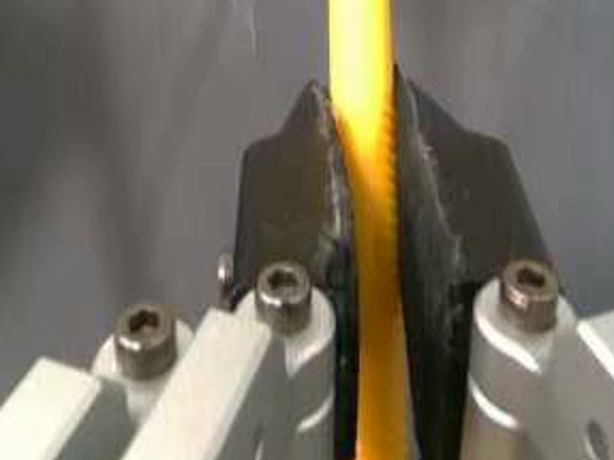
[INFO] depth to the point at x=253, y=358: 7.5 centimeters
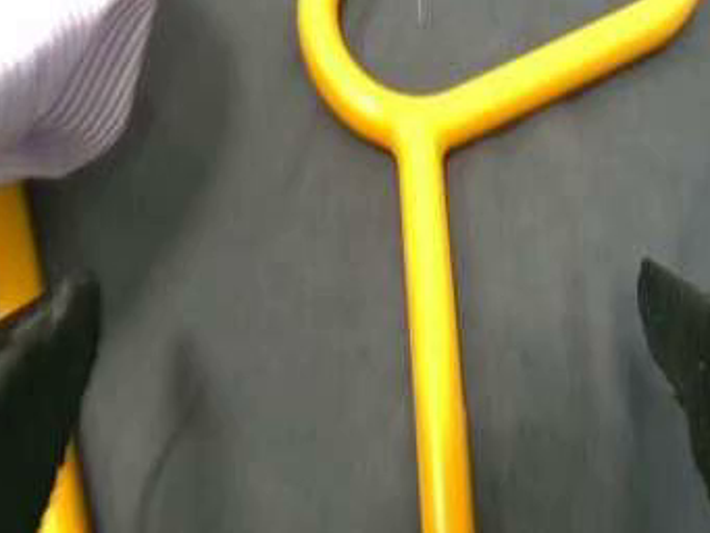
[INFO] depth to the point at x=579, y=207: 17.8 centimeters
